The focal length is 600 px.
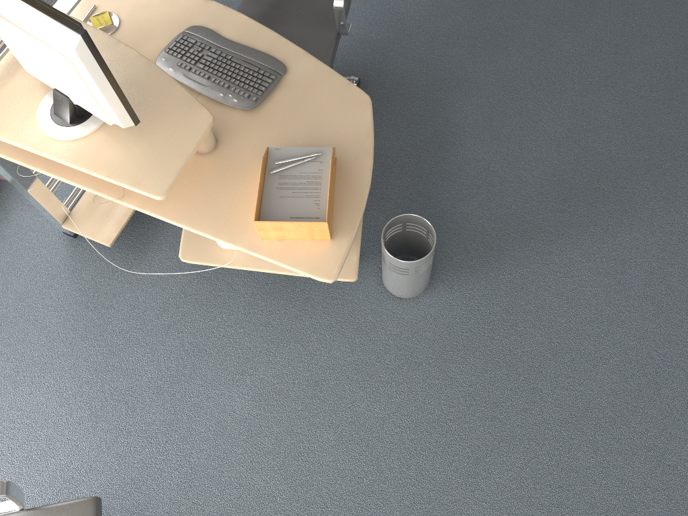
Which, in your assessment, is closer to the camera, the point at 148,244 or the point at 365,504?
the point at 365,504

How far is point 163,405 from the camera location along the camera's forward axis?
7.96 feet

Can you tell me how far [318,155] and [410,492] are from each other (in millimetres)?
1286

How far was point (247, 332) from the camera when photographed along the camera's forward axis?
8.32ft

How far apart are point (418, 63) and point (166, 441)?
7.18 ft

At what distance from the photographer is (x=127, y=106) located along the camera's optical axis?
5.88 feet

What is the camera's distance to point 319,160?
192cm

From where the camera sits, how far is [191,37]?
7.43 feet

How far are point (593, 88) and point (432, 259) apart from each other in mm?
1391

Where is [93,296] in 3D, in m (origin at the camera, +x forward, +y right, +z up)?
(2.66, -1.12, -0.17)

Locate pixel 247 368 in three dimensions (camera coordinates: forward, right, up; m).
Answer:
(2.47, -0.40, -0.46)

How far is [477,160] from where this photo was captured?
283 cm

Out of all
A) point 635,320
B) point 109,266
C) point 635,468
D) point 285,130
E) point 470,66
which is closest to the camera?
point 285,130

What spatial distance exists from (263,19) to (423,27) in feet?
3.37

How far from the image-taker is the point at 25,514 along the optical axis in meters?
1.77

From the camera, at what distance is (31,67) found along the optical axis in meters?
1.90

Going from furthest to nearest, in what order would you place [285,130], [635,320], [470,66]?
[470,66] > [635,320] > [285,130]

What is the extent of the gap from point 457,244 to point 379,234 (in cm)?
35

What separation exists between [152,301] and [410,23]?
1.99 m

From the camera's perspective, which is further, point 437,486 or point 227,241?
point 437,486

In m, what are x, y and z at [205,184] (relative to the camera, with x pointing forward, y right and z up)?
(2.00, -0.46, 0.25)

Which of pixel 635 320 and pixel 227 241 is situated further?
pixel 635 320

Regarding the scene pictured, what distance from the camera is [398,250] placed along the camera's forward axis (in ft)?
8.49
